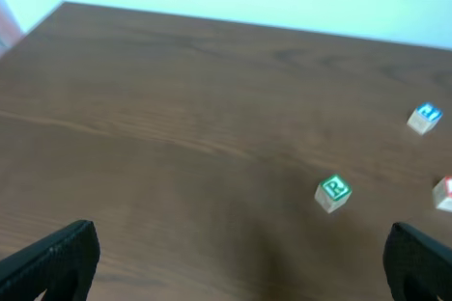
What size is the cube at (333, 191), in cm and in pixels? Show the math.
Physical size ≈ 4.1 cm
Opposite edges: (321, 204), (344, 181)
Size in pixels = √((344 − 321)² + (204 − 181)²) = 33 px
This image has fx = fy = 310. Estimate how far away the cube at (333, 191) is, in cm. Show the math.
Distance = focal length × physical size / size in pixels = 310 × 4.1 / 33 = 38.5 cm
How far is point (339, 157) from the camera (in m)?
0.453
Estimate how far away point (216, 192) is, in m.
0.414
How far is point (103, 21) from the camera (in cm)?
67.7
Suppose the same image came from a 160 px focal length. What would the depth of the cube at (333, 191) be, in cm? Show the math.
Distance = focal length × physical size / size in pixels = 160 × 4.1 / 33 = 19.9 cm
